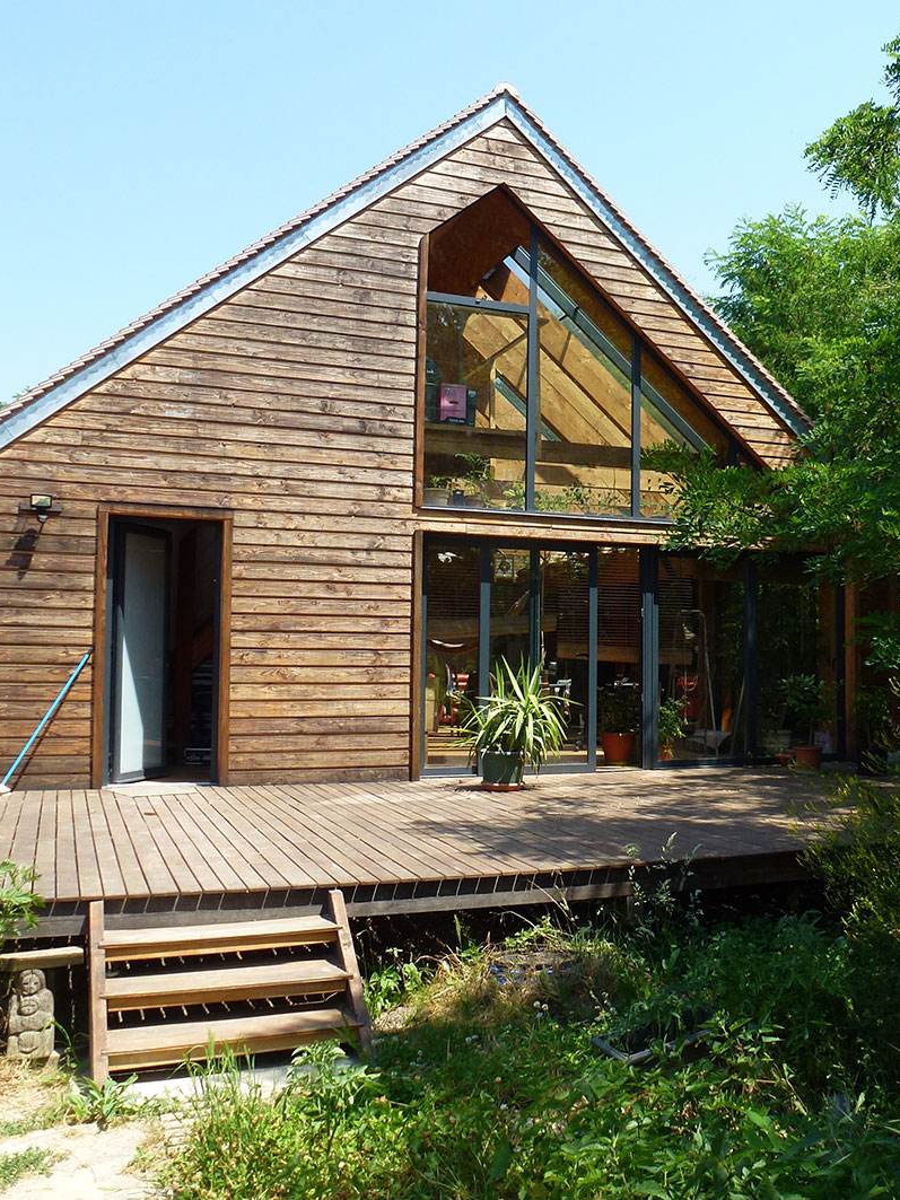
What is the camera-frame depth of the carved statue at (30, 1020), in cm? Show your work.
Opposite edges: (32, 968), (32, 1061)
True size across the view ≈ 36.3 cm
Size in the image = 1061 - 968 = 93 px
Focal length ≈ 1070 px
Distance = focal length × true size / size in the image = 1070 × 36.3 / 93 = 417.6 cm
